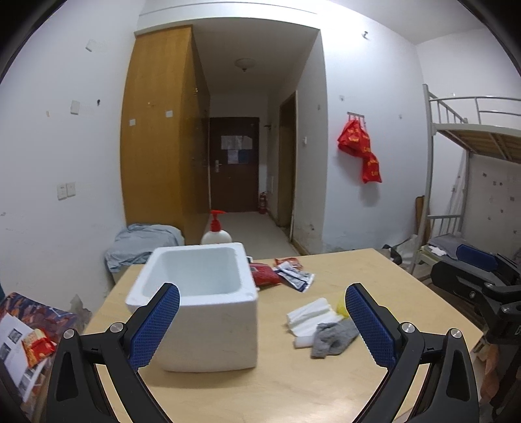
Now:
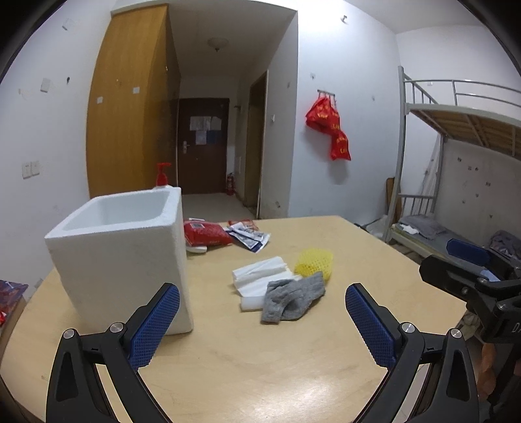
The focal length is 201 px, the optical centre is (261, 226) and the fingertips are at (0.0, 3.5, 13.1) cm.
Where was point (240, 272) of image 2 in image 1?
[293, 315]
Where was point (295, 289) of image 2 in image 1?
[340, 331]
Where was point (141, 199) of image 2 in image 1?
[208, 256]
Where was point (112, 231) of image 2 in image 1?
[204, 305]
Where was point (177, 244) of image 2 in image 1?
[257, 310]
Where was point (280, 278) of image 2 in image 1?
[326, 319]
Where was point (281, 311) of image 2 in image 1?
[328, 348]
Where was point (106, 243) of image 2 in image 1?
[198, 313]
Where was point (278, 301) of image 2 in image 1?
[325, 341]
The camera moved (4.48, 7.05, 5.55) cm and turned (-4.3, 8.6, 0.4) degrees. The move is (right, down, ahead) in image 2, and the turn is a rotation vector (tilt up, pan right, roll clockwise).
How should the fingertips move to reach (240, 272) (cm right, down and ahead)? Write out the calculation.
Same point in image 1: (293, 315)
Lens distortion: too large to triangulate
Estimated depth: about 33.6 cm
Right of the camera: about -3.6 cm
Down from the camera: about 7.9 cm
From the fingertips = (right, down, depth) - fingertips = (-3.6, 7.9, 33.6) - (0.0, 3.5, 13.1) = (-3.6, 4.4, 20.5) cm
Between the fingers? no
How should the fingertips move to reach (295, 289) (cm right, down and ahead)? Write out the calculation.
Same point in image 1: (340, 331)
Lens distortion: too large to triangulate
Estimated depth: about 27.6 cm
Right of the camera: about 4.8 cm
Down from the camera: about 9.0 cm
From the fingertips = (right, down, depth) - fingertips = (4.8, 9.0, 27.6) - (0.0, 3.5, 13.1) = (4.8, 5.5, 14.5) cm
Between the fingers? no
